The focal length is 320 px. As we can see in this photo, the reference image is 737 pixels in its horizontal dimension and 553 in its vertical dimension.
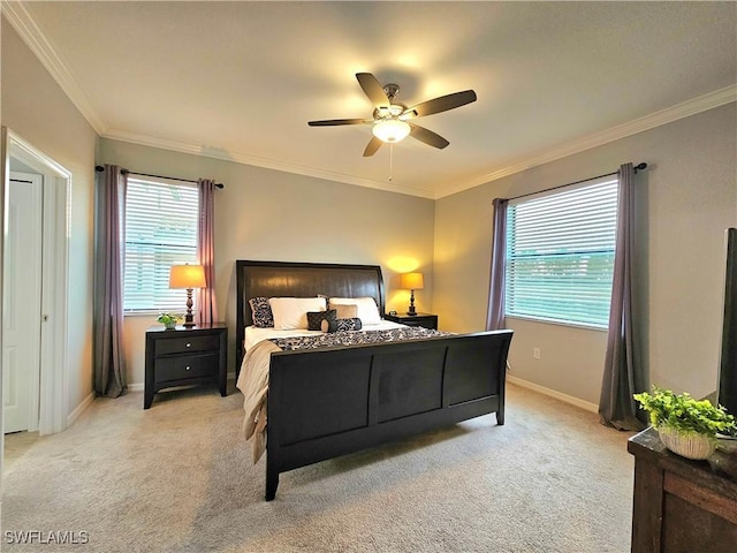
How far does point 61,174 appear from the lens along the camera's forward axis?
8.28 ft

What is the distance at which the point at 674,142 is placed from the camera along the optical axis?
109 inches

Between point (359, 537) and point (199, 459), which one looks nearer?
point (359, 537)

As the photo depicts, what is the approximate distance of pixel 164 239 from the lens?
12.2ft

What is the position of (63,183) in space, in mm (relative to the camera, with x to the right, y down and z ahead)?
(-2493, -759, 2596)

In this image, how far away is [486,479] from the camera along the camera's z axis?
6.96 ft

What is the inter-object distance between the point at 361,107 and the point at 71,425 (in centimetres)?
370

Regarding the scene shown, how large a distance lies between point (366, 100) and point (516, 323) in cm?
320

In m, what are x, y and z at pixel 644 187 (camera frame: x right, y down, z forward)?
(2.58, -0.83, 2.96)

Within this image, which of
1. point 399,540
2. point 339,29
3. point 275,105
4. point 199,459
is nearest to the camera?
point 399,540

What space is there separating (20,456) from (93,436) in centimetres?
40

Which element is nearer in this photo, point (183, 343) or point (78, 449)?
point (78, 449)

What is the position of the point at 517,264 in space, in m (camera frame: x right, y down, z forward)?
(1.96, -0.16, 4.17)

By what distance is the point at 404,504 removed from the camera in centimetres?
188

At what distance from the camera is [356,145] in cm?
365

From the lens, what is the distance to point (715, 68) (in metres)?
2.22

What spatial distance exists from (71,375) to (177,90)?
2.62 meters

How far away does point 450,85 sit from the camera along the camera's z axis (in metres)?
2.47

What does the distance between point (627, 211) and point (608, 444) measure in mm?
2067

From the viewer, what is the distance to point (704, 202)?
260 cm

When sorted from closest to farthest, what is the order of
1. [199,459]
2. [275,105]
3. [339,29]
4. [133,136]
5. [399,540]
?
[399,540] < [339,29] < [199,459] < [275,105] < [133,136]

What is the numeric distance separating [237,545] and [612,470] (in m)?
2.47

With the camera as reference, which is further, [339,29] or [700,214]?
[700,214]
